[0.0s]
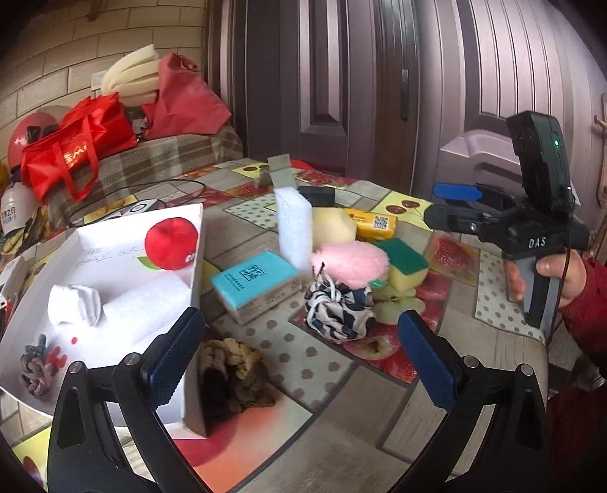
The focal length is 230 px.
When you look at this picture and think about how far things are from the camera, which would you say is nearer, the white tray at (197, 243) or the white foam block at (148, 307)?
The white foam block.
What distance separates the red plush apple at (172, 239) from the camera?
226 mm.
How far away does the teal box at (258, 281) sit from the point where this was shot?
202 mm.
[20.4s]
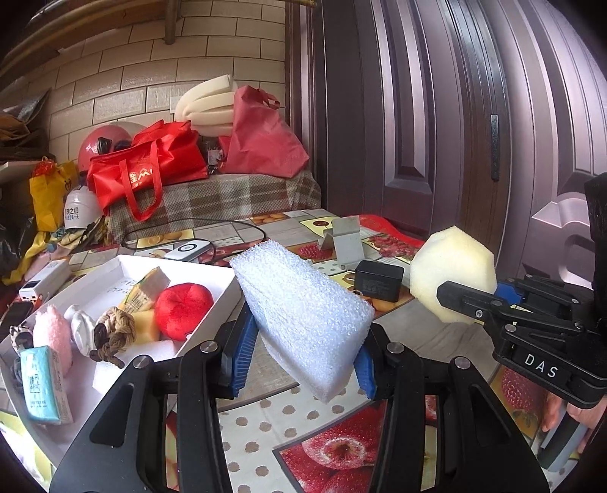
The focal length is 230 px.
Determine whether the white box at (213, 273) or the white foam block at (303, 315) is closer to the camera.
The white foam block.
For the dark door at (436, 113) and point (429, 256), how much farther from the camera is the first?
376 mm.
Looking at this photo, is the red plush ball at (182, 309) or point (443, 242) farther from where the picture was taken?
The red plush ball at (182, 309).
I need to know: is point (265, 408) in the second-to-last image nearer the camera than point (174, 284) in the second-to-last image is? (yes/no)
Yes.
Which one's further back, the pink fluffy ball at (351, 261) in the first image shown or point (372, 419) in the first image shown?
The pink fluffy ball at (351, 261) in the first image shown.
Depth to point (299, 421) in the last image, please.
143 mm.
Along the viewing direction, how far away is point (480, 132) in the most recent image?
336 mm.
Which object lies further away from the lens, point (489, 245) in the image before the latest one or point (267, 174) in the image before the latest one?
Point (267, 174) in the image before the latest one.
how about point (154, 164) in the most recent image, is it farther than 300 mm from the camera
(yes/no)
Yes.
